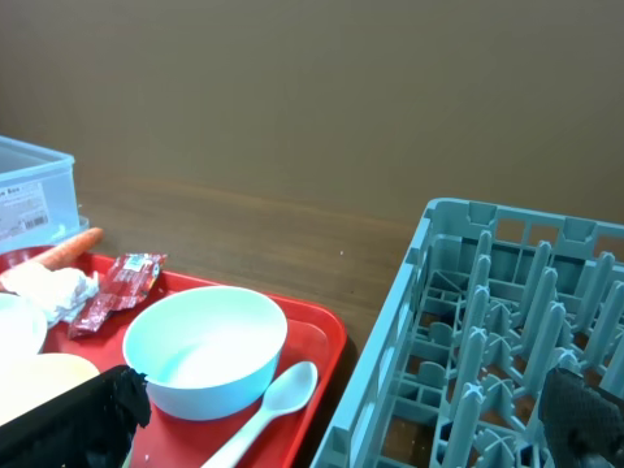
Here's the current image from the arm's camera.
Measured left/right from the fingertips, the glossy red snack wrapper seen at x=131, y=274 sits 8.5 inches to the left.
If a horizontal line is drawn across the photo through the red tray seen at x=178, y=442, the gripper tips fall above it.
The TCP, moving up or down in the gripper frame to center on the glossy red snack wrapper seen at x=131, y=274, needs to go 5.8 inches down.
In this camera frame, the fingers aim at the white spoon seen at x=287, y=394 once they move down.
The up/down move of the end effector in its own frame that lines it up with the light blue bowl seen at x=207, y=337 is 6.5 inches down.
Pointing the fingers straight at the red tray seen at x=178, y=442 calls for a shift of 4.3 inches to the left and 6.9 inches down.
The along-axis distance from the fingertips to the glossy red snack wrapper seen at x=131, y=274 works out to 11.9 inches.
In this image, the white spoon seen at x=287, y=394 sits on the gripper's left.
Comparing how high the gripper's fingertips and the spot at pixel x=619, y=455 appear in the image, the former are higher.
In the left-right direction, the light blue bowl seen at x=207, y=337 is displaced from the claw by 4.6 inches to the left.
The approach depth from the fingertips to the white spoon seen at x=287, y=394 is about 6.5 inches.
